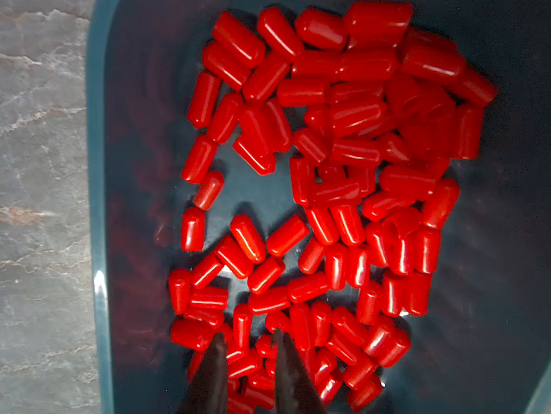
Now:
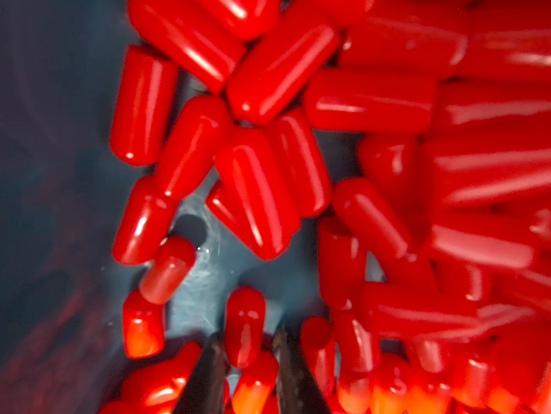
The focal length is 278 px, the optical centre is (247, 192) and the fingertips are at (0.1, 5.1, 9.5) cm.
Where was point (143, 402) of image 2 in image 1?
[193, 270]
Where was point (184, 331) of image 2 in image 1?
[214, 241]
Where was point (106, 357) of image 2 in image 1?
[172, 247]
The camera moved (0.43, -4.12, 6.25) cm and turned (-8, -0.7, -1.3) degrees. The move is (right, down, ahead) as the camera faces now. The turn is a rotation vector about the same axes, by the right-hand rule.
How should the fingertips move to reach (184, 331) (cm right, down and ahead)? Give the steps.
Match in image 1: (214, 241)
Lens distortion: small
With the camera's turn undone = (214, 241) rotated by (8, 0.7, 1.3) degrees = (217, 201)
Disparity in y = 201 − 331 = -130 px
Pixels from centre = 201 − 192 = 9 px
Depth = (focal length × move down − pixels from centre × move ahead) / disparity = (278 × (-4.12) − 9 × 6.25) / (-130) = (-1145.36 − 56.25) / (-130) = -1201.61 / (-130) = 9.2 cm
Right of the camera ≈ -2.1 cm
Down from the camera ≈ 4.2 cm
Offset = (right, down, depth) − fingertips = (-2.1, 4.2, 9.2) − (0.1, 5.1, 9.5) = (-2.2, -0.9, -0.3) cm
Between the fingers? maybe
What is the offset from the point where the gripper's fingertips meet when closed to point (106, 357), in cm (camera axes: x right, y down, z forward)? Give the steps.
Match in image 1: (172, 247)
Lens distortion: small
With the camera's turn undone = (172, 247) rotated by (8, 0.7, 1.3) degrees = (176, 206)
Disparity in y = 206 − 357 = -151 px
Pixels from centre = 206 − 192 = 14 px
Depth = (focal length × move down − pixels from centre × move ahead) / disparity = (278 × (-4.12) − 14 × 6.25) / (-151) = (-1145.36 − 87.5) / (-151) = -1232.86 / (-151) = 8.2 cm
Right of the camera ≈ -4.2 cm
Down from the camera ≈ 4.5 cm
Offset = (right, down, depth) − fingertips = (-4.2, 4.5, 8.2) − (0.1, 5.1, 9.5) = (-4.3, -0.6, -1.3) cm
Between the fingers? maybe
